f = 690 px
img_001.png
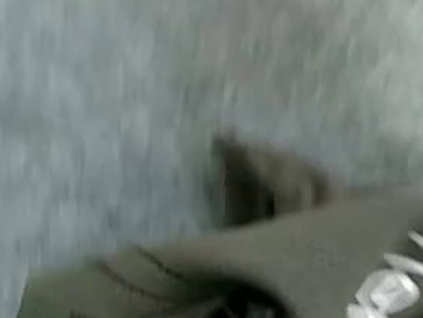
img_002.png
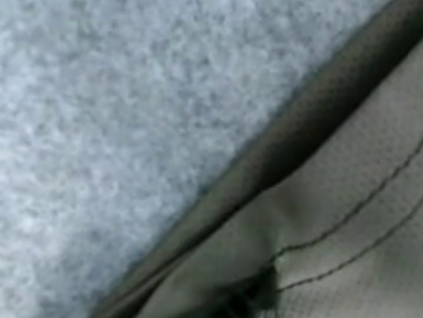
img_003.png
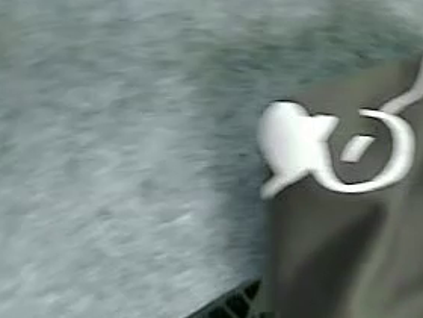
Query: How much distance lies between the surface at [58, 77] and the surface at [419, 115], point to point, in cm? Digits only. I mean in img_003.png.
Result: 13.1
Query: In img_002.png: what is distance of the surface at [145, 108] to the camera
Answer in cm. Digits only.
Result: 12.0
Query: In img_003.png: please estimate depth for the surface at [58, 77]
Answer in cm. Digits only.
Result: 25.7
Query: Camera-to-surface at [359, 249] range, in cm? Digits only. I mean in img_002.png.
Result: 12.6
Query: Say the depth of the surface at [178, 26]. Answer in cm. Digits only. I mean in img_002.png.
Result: 11.7
